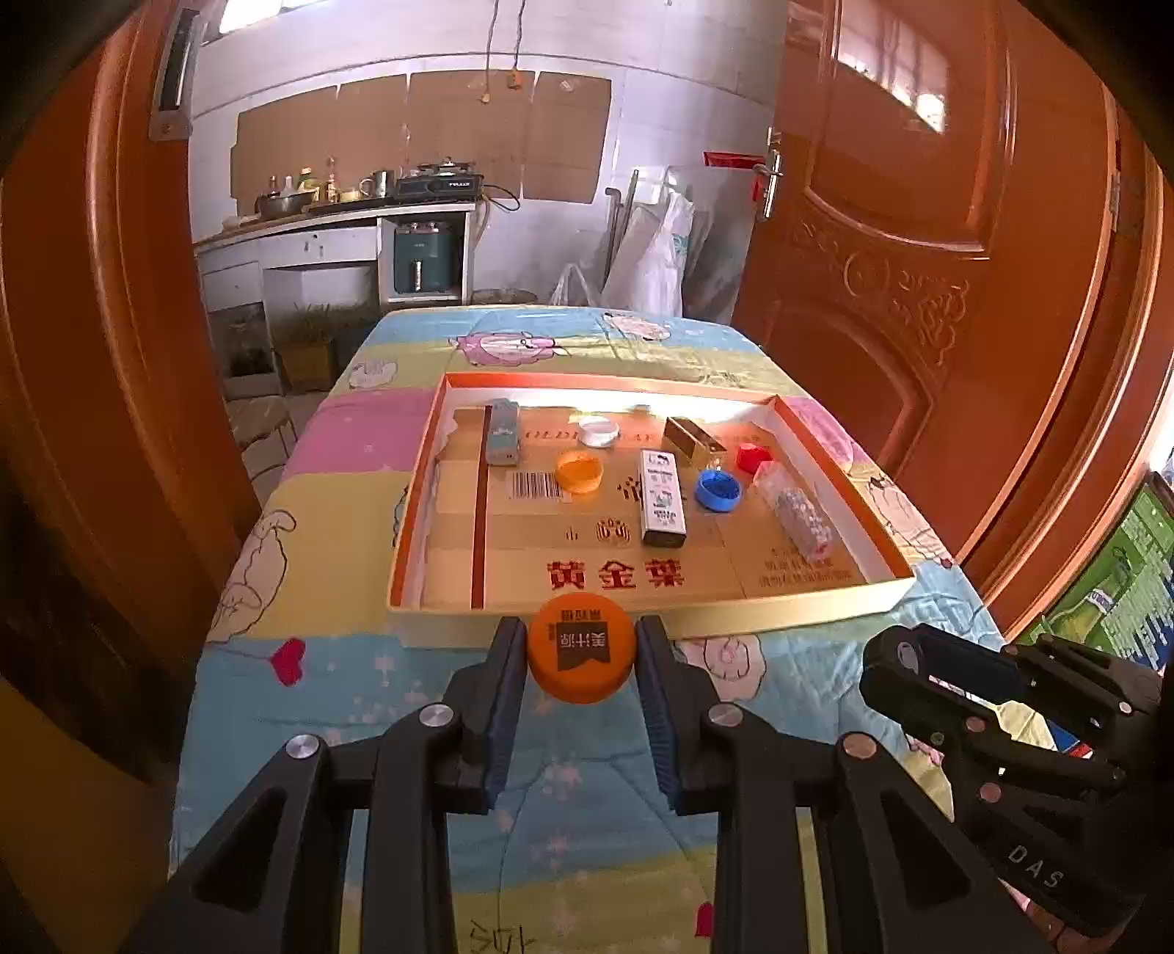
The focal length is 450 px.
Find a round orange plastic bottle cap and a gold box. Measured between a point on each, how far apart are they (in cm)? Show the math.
Round orange plastic bottle cap: pixel (582, 649), depth ≈ 11.4 cm
Gold box: pixel (692, 438), depth ≈ 32.5 cm
Difference in the image plane ≈ 12.2 cm
Depth difference = 32.5 - 11.4 = 21.1 cm
Straight-line distance = sqrt(difference in the image plane^2 + depth difference^2) = sqrt(12.2^2 + 21.1^2) = 24.4 cm
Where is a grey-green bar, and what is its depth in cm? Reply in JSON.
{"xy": [501, 432], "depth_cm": 30.5}
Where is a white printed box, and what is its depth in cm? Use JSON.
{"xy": [662, 497], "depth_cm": 27.5}
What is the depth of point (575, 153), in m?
1.540
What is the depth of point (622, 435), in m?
0.349
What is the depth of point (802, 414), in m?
0.442
